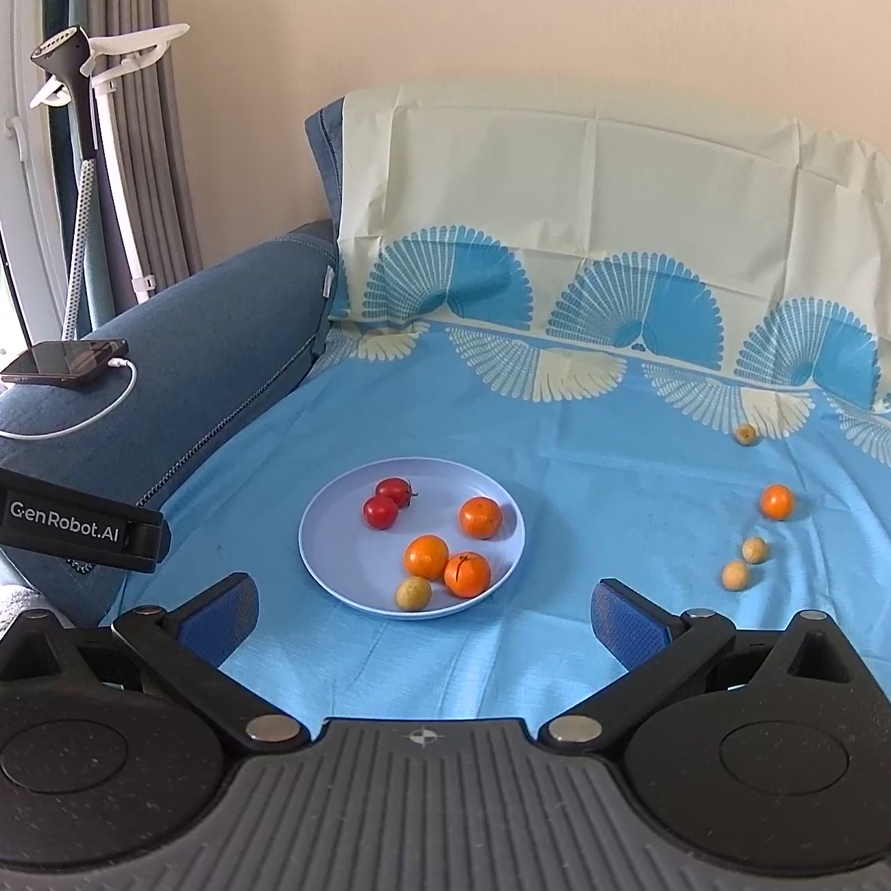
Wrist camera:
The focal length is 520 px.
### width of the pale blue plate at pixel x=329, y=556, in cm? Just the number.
19.8

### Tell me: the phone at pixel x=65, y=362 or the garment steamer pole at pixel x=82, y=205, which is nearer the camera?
phone

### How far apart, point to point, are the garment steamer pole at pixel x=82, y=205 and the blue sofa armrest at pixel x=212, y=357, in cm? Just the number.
49.6

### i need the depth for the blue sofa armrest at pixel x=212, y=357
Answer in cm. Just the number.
54.4

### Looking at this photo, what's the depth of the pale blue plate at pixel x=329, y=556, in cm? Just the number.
43.8

